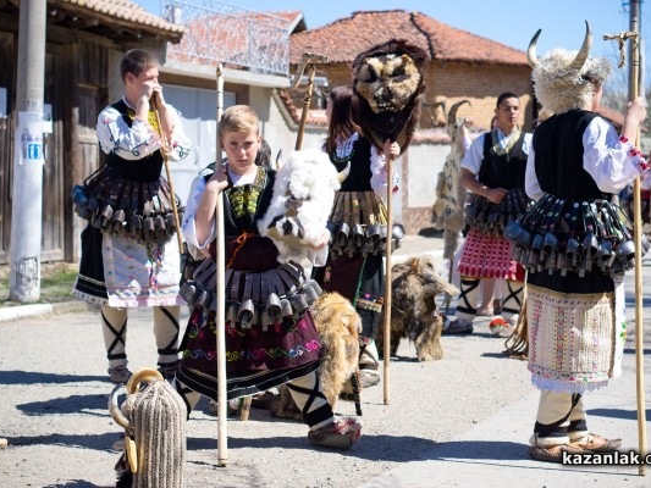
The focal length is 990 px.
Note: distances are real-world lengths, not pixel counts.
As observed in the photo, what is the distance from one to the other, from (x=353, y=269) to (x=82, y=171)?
853cm

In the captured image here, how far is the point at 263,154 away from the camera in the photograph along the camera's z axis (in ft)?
19.9

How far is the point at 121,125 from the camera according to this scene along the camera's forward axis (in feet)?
20.5

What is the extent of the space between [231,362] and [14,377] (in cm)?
280

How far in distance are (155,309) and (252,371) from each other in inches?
70.3

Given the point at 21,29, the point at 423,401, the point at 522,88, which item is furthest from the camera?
the point at 522,88

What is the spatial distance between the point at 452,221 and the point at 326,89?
612 inches

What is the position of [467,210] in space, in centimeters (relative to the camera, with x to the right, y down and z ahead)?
(130, -31, 907)

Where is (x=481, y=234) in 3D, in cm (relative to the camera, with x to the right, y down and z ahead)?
(144, -8, 910)

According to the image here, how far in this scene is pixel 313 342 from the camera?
17.2 feet

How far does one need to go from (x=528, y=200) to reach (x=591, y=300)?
363 centimetres

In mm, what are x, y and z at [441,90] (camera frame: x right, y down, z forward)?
(3685, -4868, 31408)

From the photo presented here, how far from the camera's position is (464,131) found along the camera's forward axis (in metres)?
11.8

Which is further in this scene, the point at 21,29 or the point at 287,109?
the point at 287,109

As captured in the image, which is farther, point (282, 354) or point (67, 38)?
point (67, 38)

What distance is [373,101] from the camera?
658cm

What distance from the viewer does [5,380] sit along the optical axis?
7.08 metres

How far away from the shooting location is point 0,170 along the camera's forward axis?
42.4 ft

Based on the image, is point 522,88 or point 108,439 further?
point 522,88

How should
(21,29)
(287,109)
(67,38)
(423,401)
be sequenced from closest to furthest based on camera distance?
(423,401)
(21,29)
(67,38)
(287,109)

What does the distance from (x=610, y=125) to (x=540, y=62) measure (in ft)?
1.90

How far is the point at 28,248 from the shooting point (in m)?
10.7

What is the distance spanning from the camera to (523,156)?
28.5 ft
